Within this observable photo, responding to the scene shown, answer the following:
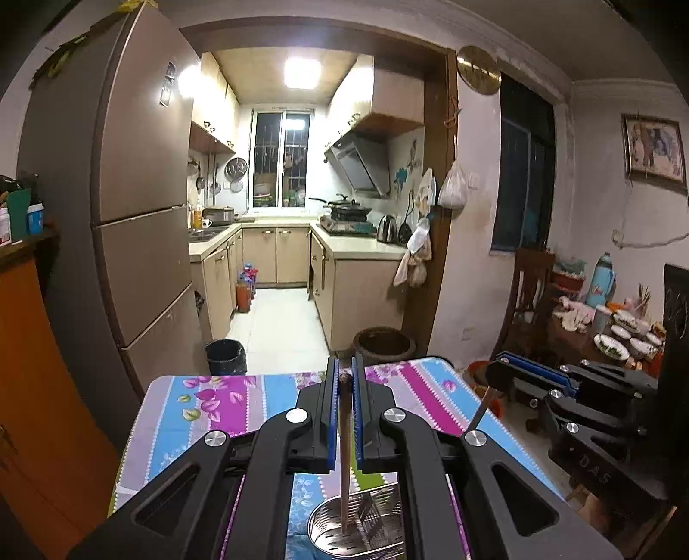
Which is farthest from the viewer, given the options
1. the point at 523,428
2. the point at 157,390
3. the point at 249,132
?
the point at 249,132

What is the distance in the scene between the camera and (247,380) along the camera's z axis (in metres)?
0.56

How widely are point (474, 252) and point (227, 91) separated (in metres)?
2.57

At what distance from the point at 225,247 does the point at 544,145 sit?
272.9cm

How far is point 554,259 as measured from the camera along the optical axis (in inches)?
58.63

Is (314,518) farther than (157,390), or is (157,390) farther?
(157,390)

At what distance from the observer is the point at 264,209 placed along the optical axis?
3164 mm

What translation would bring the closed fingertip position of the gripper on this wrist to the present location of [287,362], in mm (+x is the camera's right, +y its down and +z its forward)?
(-399, 453, 1690)

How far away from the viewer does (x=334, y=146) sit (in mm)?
2376

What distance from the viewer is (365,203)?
252.0 centimetres

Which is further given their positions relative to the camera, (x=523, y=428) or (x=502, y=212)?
(x=502, y=212)

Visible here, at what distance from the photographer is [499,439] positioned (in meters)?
0.42

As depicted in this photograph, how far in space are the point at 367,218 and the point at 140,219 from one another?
76.88 inches

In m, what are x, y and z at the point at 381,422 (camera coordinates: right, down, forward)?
(0.012, 0.041, 0.077)

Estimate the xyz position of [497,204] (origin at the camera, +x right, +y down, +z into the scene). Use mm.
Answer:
(939, -547, 1363)

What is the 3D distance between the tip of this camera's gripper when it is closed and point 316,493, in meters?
0.34

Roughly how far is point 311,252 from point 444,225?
1563mm

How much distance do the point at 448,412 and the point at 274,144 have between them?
3399mm

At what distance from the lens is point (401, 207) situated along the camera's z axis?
185.0 cm

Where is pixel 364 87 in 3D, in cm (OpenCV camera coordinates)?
(13.7, -134.8, 134.8)

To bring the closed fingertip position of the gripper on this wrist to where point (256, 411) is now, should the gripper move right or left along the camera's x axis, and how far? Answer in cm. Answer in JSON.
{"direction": "left", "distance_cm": 17.5}

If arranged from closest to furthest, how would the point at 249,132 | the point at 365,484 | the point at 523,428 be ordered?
the point at 365,484
the point at 523,428
the point at 249,132

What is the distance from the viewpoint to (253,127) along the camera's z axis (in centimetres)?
268.8

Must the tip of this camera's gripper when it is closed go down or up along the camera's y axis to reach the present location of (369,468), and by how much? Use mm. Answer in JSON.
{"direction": "down", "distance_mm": 18}

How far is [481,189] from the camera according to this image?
129.8 cm

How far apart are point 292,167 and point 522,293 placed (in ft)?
9.66

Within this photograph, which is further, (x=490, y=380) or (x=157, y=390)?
(x=157, y=390)
